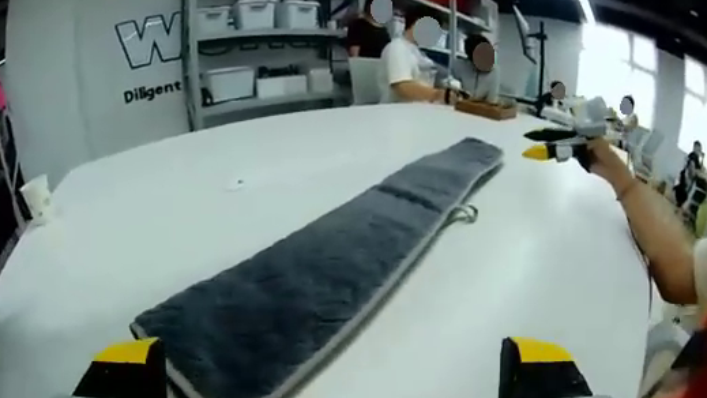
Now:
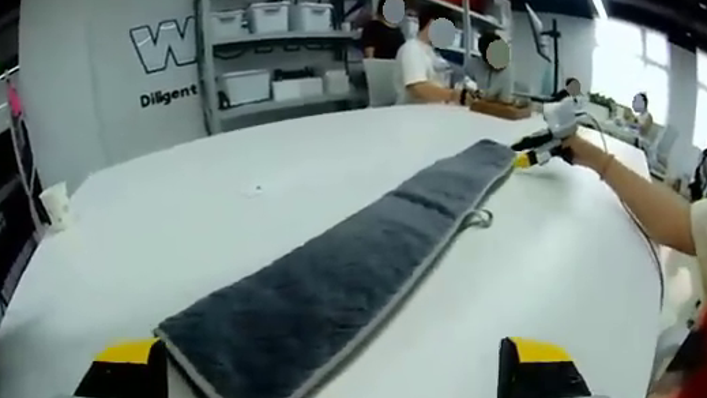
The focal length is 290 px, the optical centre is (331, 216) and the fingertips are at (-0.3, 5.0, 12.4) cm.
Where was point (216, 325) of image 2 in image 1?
[196, 320]
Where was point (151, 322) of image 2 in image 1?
[129, 316]
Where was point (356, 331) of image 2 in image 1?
[340, 326]
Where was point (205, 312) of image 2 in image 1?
[183, 306]
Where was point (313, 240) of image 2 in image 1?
[296, 233]
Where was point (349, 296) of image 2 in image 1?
[334, 290]
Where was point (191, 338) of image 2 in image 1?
[169, 333]
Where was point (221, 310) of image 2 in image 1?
[201, 303]
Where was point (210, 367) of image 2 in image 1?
[188, 363]
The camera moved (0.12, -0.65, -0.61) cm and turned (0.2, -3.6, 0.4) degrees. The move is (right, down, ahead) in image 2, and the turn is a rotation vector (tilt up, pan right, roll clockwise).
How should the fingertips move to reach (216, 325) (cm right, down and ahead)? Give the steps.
In image 1: (196, 320)
Lens distortion: too large to triangulate
Estimated depth ≈ 19.4 cm
Right of the camera ≈ -8.6 cm
Down from the camera ≈ 8.2 cm
From the fingertips = (right, down, depth) - fingertips = (-8.6, 8.2, 19.4) - (-0.3, 5.0, 12.4) = (-8.3, 3.2, 7.0) cm
Would closing now pinch that exact spot? no
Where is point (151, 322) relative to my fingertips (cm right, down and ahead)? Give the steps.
In image 1: (129, 316)
Lens distortion: too large to triangulate
Estimated depth ≈ 23.1 cm
Right of the camera ≈ -17.7 cm
Down from the camera ≈ 10.4 cm
From the fingertips = (right, down, depth) - fingertips = (-17.7, 10.4, 23.1) - (-0.3, 5.0, 12.4) = (-17.4, 5.4, 10.7) cm
Would closing now pinch that exact spot? no
